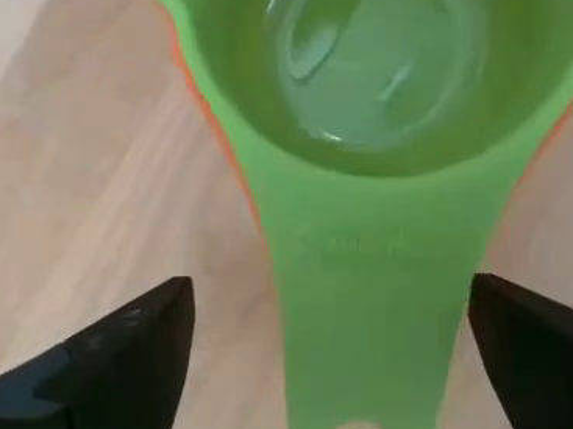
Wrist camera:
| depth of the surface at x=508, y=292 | 94 mm |
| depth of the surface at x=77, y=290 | 160 mm |
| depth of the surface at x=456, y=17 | 133 mm |
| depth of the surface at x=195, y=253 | 155 mm |
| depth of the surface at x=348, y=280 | 98 mm |
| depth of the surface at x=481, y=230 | 93 mm |
